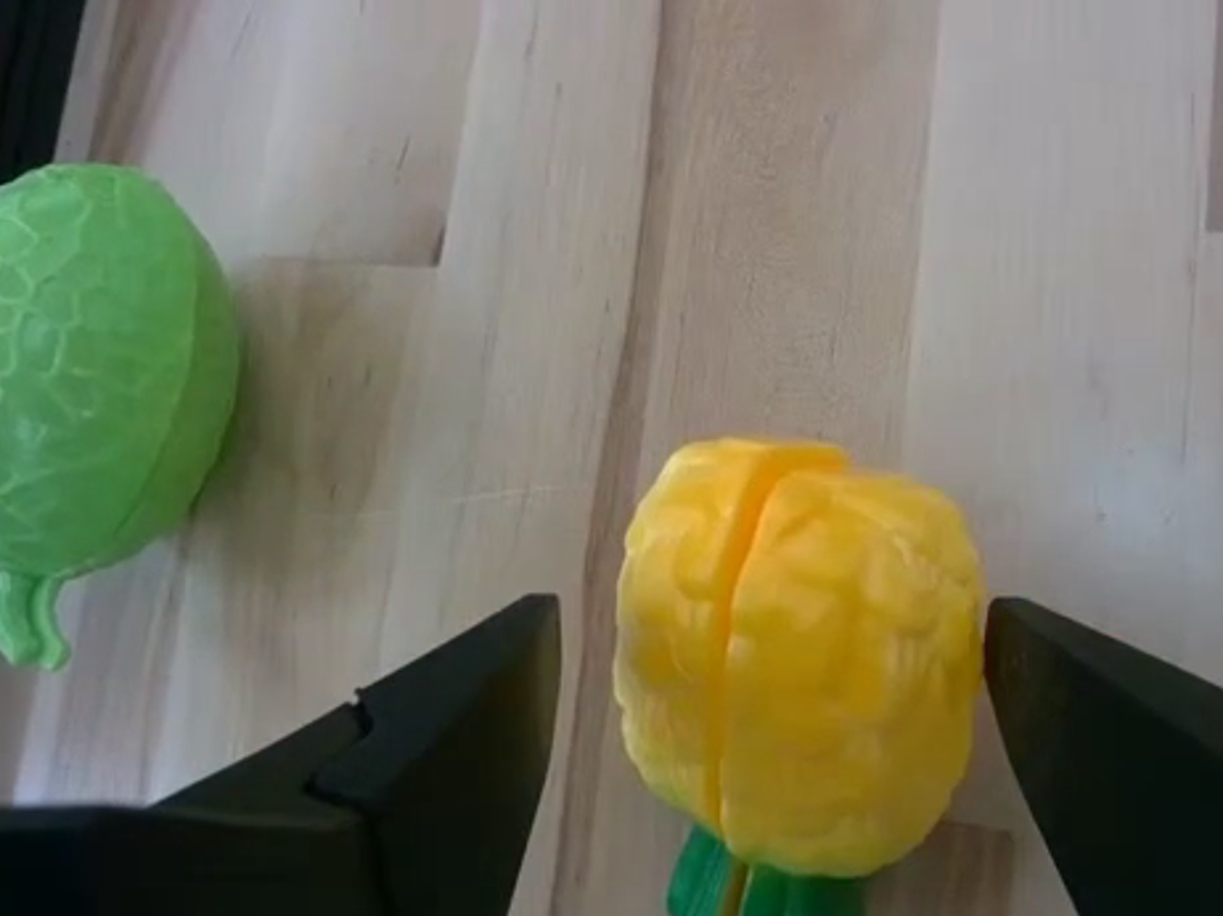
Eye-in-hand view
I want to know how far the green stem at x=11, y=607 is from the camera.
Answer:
141 millimeters
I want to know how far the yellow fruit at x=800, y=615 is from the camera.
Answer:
98 millimeters
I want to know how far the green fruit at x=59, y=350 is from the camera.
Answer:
126 millimeters
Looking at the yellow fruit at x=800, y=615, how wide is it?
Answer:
45 millimeters
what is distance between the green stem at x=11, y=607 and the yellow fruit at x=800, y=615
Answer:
134 millimeters
